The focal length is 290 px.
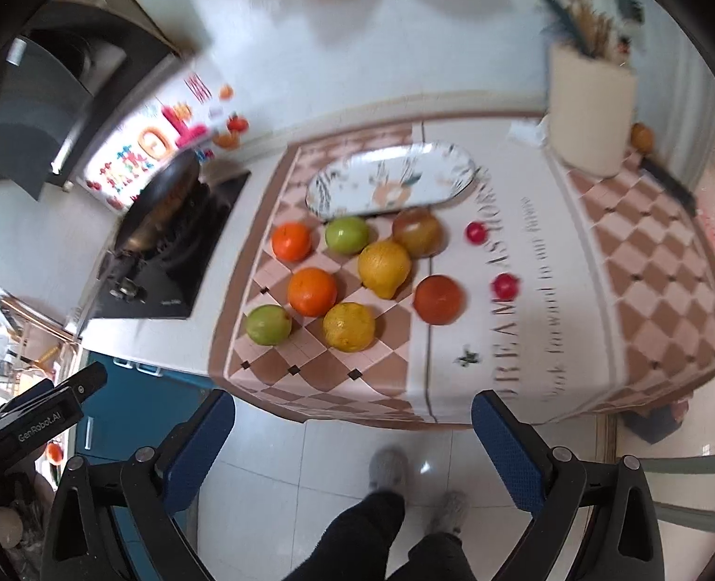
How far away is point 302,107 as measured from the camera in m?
0.566

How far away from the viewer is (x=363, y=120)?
1.886 feet

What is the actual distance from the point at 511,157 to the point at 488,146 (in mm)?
49

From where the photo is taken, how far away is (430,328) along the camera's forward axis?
12.54 inches

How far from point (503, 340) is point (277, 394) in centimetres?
31.9

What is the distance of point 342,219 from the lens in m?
0.383

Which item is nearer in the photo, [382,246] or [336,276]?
[382,246]

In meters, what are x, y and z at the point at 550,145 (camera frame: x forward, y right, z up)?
(0.370, 0.332, 0.257)

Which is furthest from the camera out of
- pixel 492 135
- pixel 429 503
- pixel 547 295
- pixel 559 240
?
pixel 429 503

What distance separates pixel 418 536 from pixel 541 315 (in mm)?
960

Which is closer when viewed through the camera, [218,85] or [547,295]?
[547,295]

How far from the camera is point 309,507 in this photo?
2.978ft

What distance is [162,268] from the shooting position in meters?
0.595

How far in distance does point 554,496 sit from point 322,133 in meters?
0.726

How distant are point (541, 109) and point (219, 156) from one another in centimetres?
83.3

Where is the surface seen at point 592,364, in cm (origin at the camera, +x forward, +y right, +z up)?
(23.0, 25.8, -7.5)

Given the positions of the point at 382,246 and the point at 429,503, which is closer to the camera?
the point at 382,246

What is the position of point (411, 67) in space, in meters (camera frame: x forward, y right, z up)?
(0.449, 0.110, 0.455)

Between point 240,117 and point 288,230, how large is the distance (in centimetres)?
43.0

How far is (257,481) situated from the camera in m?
1.022

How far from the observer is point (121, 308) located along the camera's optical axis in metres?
0.613

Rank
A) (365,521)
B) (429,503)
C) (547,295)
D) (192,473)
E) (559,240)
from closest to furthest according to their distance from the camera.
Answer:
1. (192,473)
2. (547,295)
3. (559,240)
4. (365,521)
5. (429,503)

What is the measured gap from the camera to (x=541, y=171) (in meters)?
0.373
